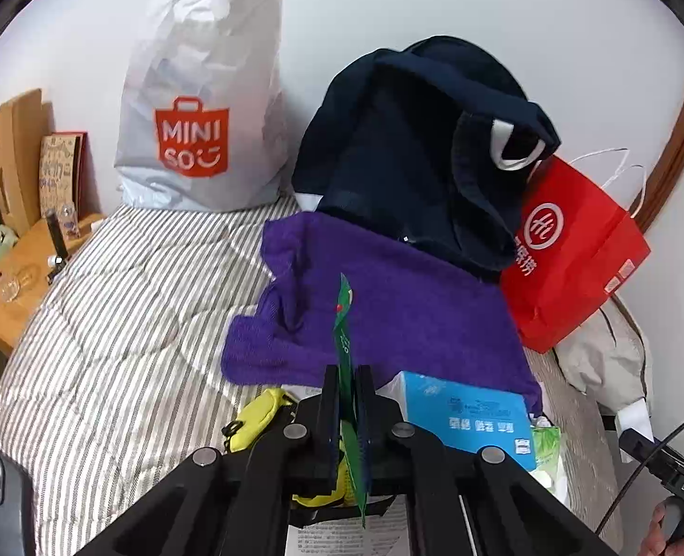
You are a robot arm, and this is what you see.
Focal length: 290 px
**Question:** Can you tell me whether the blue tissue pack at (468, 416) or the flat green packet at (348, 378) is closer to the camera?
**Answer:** flat green packet

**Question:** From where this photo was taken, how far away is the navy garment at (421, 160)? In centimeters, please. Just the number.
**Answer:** 40.4

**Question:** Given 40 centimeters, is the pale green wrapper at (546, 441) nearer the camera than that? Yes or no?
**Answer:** Yes.

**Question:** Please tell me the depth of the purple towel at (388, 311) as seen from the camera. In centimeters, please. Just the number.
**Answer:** 33.9

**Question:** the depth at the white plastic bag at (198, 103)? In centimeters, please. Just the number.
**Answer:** 22.0

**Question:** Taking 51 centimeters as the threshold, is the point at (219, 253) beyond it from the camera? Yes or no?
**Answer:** No.

